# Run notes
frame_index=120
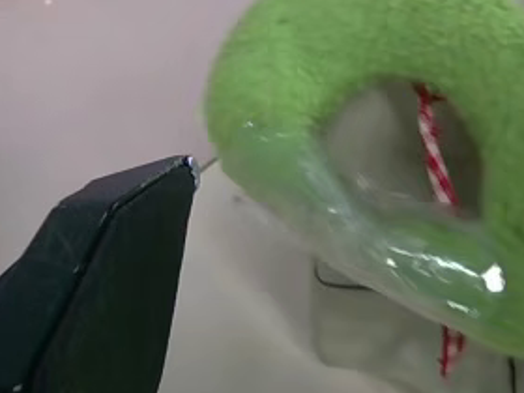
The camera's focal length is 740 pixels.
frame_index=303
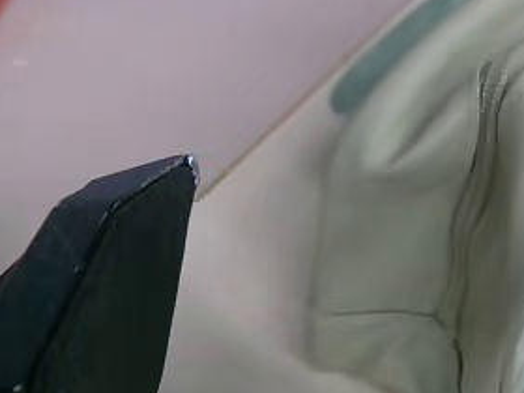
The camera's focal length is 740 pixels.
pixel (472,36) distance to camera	20cm
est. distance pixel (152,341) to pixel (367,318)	16cm
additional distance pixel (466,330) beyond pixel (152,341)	12cm
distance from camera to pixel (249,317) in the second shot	33cm
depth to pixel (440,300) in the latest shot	22cm
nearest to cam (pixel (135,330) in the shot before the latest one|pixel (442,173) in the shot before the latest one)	pixel (135,330) in the shot before the latest one
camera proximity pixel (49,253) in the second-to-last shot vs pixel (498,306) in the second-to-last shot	pixel (49,253) in the second-to-last shot
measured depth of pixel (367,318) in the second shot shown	24cm
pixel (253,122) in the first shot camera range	12cm
